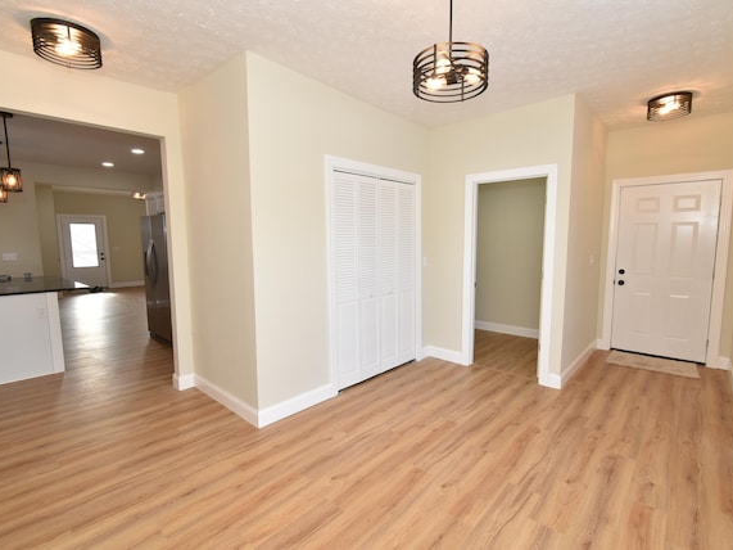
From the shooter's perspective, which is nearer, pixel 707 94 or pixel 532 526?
pixel 532 526

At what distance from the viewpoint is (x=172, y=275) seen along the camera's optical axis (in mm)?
3522

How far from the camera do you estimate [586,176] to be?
365cm

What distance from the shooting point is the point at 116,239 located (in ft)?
35.1

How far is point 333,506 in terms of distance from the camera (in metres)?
2.04

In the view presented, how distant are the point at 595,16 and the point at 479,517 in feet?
9.37

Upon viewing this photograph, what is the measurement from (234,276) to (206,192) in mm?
810

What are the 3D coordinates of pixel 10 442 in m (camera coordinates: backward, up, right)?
(-2.74, -1.19, -2.51)

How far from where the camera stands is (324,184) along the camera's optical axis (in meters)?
3.15

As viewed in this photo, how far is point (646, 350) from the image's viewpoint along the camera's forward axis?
14.1 feet

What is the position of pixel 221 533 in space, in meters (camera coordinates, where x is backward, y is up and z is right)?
(-1.87, -1.29, -0.72)

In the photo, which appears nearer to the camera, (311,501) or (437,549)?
(437,549)

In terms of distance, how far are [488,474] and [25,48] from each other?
4.10 meters

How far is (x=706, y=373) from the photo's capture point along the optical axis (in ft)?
12.3

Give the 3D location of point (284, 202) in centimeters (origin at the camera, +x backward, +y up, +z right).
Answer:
(-288, 56, -62)

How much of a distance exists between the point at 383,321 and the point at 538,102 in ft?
8.43

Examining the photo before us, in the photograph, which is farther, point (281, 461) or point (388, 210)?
point (388, 210)

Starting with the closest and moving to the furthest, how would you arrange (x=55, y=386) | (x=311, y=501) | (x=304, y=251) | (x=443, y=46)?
(x=443, y=46) < (x=311, y=501) < (x=304, y=251) < (x=55, y=386)

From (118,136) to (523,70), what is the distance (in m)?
4.66

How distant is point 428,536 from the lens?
1808mm

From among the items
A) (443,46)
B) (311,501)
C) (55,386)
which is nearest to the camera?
(443,46)

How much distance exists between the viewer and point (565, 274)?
337cm

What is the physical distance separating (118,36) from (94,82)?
0.76 meters
